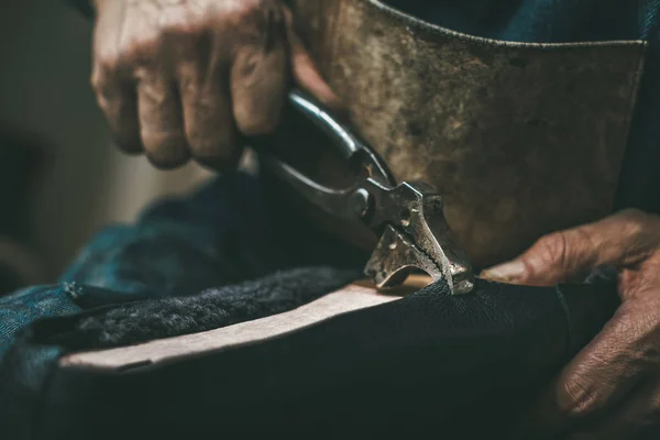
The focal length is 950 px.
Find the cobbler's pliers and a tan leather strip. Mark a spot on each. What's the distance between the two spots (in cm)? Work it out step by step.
Cobbler's pliers: at (383, 209), depth ≈ 44.4 cm
Tan leather strip: at (244, 329), depth ≈ 38.1 cm
Offset across the image ≈ 7.7 cm
Depth offset = 44.4 - 38.1 = 6.3 cm
Distance = sqrt(offset across the image^2 + depth offset^2) = sqrt(7.7^2 + 6.3^2) = 9.9 cm
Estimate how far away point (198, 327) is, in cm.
38.7
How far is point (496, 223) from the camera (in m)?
0.47
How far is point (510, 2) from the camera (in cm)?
47.5
